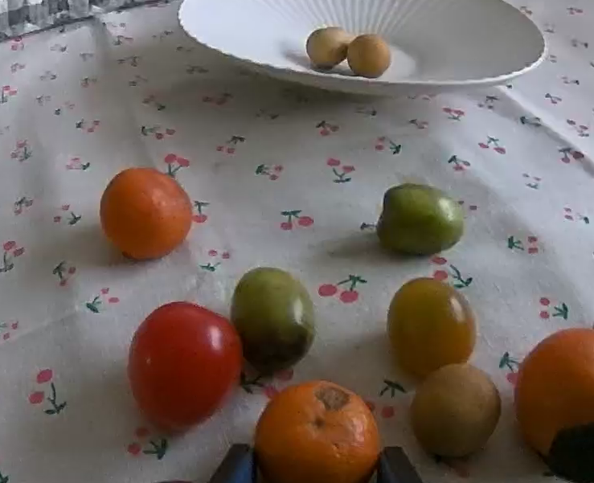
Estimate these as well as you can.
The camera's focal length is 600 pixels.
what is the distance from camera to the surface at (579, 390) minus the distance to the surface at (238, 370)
I'd say -0.024 m.
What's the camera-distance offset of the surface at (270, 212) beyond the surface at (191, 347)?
The surface at (270, 212) is 0.093 m farther back.
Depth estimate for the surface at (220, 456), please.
The depth is 0.169 m.
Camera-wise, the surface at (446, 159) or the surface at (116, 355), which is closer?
That would be the surface at (116, 355).
